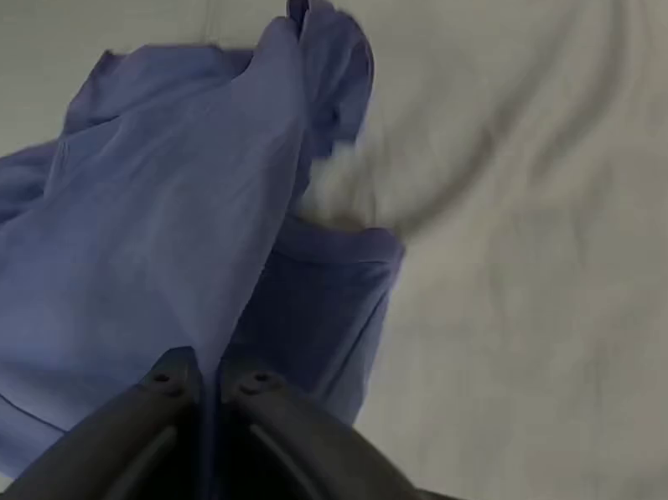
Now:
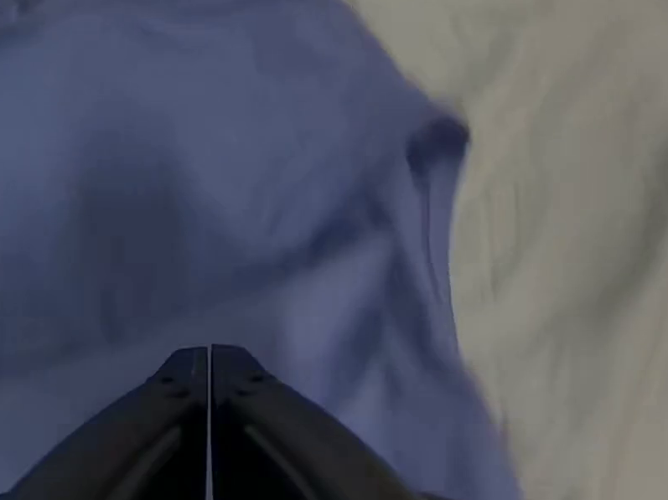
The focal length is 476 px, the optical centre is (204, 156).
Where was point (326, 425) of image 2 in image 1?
on the gripper
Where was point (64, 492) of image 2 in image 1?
on the gripper
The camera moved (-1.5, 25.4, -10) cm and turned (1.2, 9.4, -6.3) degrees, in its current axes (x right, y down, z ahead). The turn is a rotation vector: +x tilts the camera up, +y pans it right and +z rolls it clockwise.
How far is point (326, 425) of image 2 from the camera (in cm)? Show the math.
Same point in image 1: it moves with the camera, so can't triangulate
Depth ≈ 7.1 cm
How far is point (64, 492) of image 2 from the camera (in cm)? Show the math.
Same point in image 1: it moves with the camera, so can't triangulate
Depth ≈ 5.5 cm
